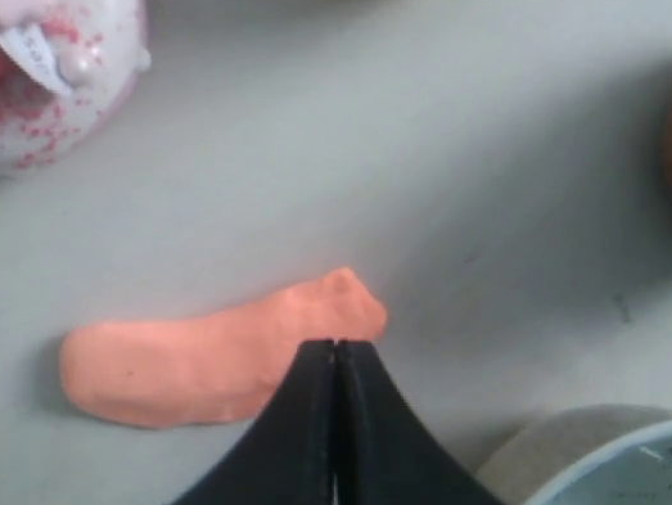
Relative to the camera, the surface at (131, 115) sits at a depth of 6.4 in.
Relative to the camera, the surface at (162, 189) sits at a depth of 6.6 in.
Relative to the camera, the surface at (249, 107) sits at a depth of 6.6 in.
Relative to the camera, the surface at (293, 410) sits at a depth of 3.5 in.
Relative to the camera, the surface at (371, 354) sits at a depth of 4.3 in.
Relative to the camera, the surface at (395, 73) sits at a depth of 6.8 in.
